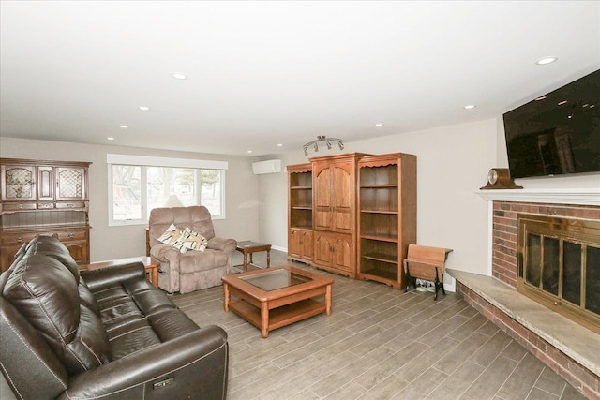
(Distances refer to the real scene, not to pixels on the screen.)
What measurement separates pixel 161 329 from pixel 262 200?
589 centimetres

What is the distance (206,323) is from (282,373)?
126 centimetres

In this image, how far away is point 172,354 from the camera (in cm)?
158

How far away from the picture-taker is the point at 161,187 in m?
6.71

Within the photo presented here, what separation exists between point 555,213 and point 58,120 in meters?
5.62

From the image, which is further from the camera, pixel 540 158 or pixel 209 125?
pixel 209 125

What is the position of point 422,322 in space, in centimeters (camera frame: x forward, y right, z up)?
(338, 134, -134)

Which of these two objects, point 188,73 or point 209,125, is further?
point 209,125

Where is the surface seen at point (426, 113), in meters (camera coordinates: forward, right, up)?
(3.68, 1.50, 1.02)

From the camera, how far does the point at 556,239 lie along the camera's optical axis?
283cm

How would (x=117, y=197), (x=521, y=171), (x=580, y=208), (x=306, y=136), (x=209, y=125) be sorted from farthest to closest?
(x=117, y=197) → (x=306, y=136) → (x=209, y=125) → (x=521, y=171) → (x=580, y=208)

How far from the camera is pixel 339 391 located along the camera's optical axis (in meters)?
2.22

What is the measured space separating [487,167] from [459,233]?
0.96 metres

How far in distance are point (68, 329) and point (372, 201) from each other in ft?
14.8

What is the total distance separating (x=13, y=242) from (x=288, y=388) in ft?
16.7

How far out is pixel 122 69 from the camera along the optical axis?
2.36m

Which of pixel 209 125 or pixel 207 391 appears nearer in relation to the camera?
pixel 207 391

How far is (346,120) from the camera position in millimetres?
3994

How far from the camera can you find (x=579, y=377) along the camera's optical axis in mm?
2248

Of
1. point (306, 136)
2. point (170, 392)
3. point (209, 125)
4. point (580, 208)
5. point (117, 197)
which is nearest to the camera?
point (170, 392)

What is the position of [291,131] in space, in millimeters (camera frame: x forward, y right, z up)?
(4684, -135, 1034)

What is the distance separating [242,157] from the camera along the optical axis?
7.82 m

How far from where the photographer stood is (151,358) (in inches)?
60.6
